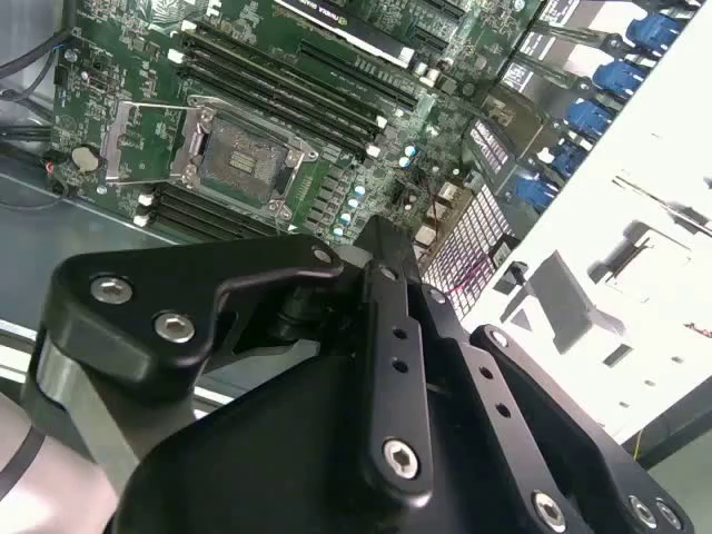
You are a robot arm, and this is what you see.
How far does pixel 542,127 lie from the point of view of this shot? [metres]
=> 0.22 m
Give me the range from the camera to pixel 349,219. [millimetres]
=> 370 mm
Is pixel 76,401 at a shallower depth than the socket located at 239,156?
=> yes
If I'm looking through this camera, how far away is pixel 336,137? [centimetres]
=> 33 cm
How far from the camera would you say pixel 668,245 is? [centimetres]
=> 37 cm
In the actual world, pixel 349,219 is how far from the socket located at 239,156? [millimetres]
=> 101 mm
